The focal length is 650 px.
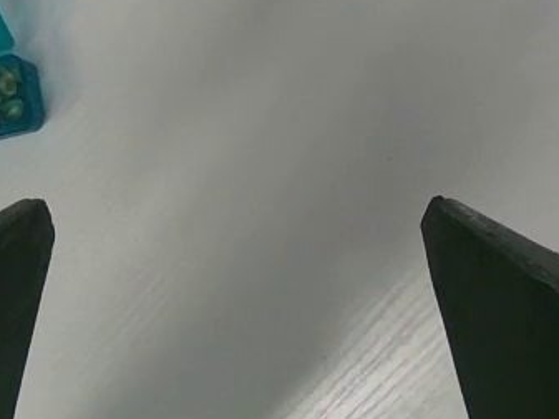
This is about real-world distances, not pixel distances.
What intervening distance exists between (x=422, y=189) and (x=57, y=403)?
20.9cm

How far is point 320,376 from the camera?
31.6 cm

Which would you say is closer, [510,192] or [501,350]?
[501,350]

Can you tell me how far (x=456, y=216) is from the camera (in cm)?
13.5

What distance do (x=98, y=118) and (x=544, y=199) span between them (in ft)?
0.711

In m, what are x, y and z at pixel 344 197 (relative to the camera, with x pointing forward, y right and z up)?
(0.312, 0.030, 0.006)

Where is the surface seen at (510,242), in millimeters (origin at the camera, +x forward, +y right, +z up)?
(116, 40, -5)

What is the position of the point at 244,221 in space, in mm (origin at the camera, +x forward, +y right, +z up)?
(316, -17, -5)

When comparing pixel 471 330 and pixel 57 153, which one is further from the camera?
pixel 57 153

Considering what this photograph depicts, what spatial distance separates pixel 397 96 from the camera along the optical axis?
0.307 meters

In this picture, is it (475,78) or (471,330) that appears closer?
(471,330)

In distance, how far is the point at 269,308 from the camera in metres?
0.317

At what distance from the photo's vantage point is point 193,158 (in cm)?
31.7

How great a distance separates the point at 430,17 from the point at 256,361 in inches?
7.25

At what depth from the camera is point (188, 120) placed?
317mm

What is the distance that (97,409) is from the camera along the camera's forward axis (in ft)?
1.075

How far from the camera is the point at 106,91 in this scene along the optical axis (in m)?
0.320

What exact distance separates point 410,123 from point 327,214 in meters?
0.058

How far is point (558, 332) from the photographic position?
0.093 metres

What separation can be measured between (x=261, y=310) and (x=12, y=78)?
166 mm

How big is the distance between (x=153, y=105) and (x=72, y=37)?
57 mm
